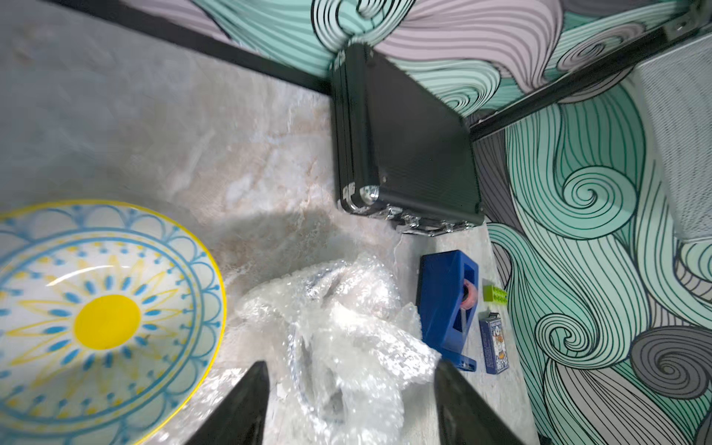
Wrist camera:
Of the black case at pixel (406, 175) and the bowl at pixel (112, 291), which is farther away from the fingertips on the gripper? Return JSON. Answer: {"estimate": "black case"}
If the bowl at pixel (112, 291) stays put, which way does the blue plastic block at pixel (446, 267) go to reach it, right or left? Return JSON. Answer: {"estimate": "left"}
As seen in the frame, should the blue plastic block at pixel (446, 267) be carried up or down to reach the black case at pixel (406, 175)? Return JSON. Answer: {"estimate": "up"}
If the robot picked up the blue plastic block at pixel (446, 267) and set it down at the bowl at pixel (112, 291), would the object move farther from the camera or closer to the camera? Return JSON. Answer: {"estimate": "closer"}
